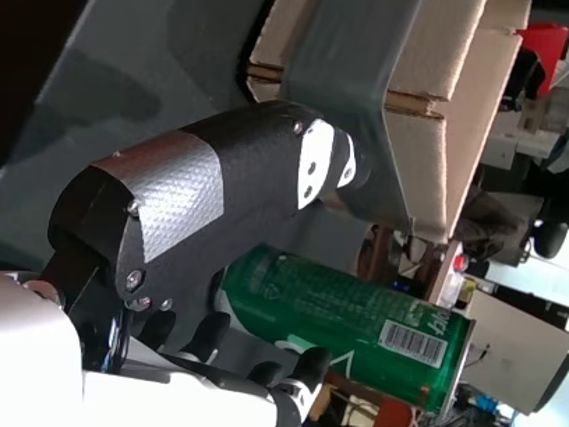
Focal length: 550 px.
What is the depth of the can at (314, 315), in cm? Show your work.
Real size: about 12.2 cm
Edges: (222, 283), (460, 368)
Size in the image = sqrt((460 - 222)^2 + (368 - 283)^2) = 253 px
Distance from the camera = focal length * real size / size in the image = 550 * 12.2 / 253 = 26.5 cm
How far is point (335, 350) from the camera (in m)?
0.268
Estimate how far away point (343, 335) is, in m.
0.265
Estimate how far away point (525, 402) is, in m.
1.932
